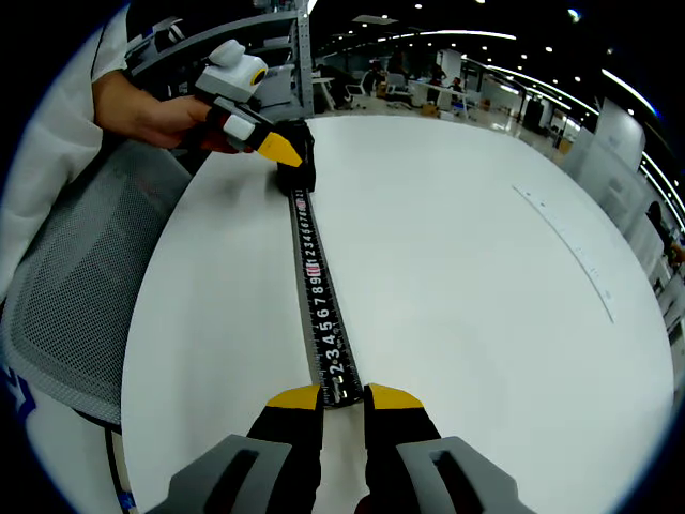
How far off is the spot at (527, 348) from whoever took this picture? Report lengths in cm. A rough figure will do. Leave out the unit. 13
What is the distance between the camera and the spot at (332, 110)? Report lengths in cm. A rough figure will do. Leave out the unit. 332
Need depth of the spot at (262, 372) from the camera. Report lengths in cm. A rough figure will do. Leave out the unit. 14
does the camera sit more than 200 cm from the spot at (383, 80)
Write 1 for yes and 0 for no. 1
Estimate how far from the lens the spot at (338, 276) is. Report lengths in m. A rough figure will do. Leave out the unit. 0.19
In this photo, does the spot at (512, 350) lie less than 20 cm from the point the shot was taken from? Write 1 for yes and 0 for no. 1
